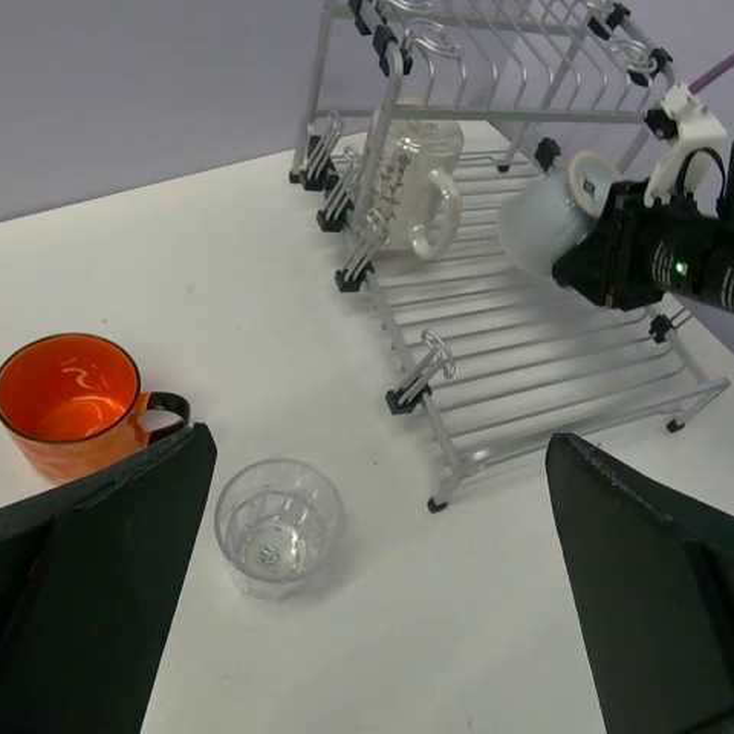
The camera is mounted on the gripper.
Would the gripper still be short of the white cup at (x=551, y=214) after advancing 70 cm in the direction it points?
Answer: No
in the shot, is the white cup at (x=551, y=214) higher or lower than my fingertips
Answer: In the shot, the white cup at (x=551, y=214) appears higher than the fingertips.
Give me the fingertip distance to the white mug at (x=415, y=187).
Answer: About 43.9 cm.
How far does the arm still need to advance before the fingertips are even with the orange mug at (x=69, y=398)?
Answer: About 19.1 cm along the axis.
